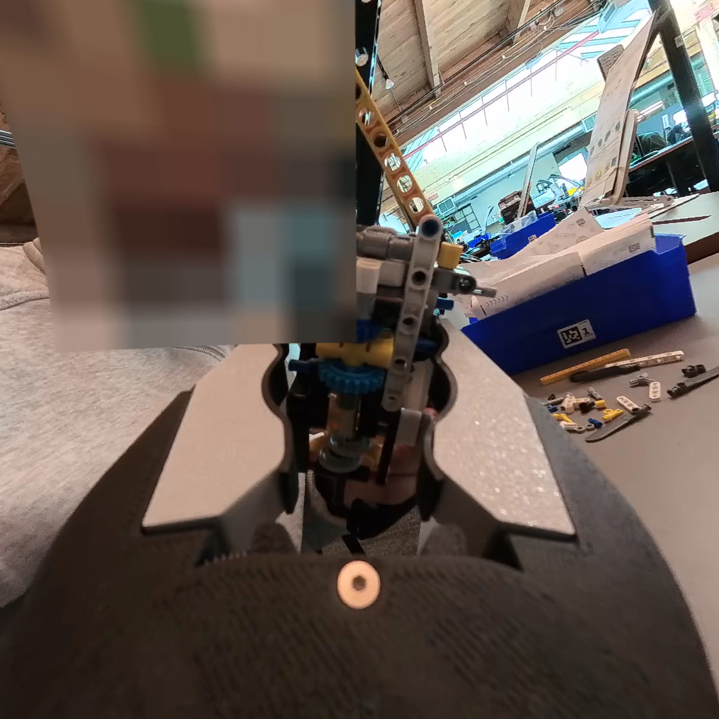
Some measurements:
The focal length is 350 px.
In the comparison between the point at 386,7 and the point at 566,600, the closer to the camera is the point at 566,600.
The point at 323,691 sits 0.042 m from the camera.
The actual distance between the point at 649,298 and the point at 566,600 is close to 0.526 m.
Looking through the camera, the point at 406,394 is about 0.133 m away.
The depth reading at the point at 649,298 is 0.437 m.
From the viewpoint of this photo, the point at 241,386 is 0.093 m away.
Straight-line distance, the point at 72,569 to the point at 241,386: 0.047 m.
